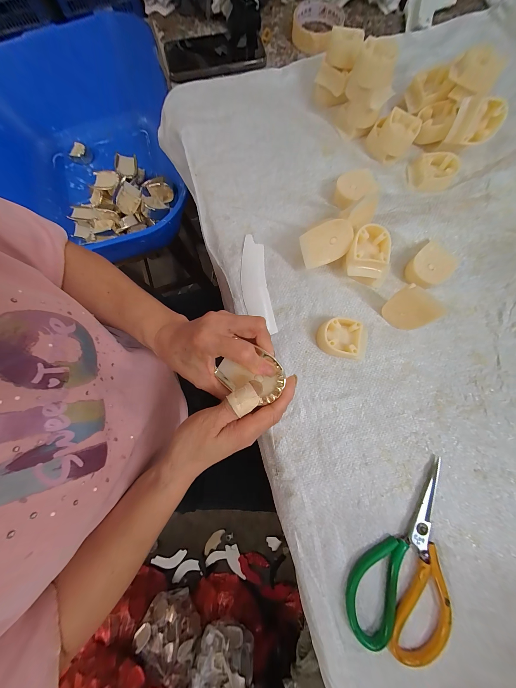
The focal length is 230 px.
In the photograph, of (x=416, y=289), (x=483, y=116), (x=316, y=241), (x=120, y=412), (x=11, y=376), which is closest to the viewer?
(x=11, y=376)

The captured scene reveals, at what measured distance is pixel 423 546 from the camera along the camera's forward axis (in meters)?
0.243

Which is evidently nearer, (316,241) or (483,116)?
(316,241)

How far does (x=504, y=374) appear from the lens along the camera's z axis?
0.928 ft

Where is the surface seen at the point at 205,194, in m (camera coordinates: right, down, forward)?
(-0.079, -0.223, 0.338)

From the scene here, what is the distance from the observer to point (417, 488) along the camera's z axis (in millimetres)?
260

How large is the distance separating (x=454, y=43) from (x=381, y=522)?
0.778m

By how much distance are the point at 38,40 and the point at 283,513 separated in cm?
113.1

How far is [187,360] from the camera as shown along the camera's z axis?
0.691ft

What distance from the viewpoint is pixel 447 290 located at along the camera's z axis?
30.0cm

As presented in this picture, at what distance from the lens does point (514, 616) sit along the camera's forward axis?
9.29 inches

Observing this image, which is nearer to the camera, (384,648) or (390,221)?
(384,648)

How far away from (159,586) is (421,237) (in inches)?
49.47

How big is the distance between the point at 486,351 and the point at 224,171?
0.443 meters

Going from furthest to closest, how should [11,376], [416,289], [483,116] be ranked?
[483,116]
[416,289]
[11,376]

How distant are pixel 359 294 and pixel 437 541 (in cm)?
29.7

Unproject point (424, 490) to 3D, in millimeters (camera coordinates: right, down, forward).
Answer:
(190, 168, 259)

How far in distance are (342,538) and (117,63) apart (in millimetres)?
1069

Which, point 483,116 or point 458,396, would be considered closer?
point 458,396

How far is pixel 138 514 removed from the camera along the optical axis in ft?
0.668

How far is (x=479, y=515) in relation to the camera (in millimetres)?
257

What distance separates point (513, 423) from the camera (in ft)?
0.898

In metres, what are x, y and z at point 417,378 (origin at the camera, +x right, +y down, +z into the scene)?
(0.202, 0.043, 0.286)
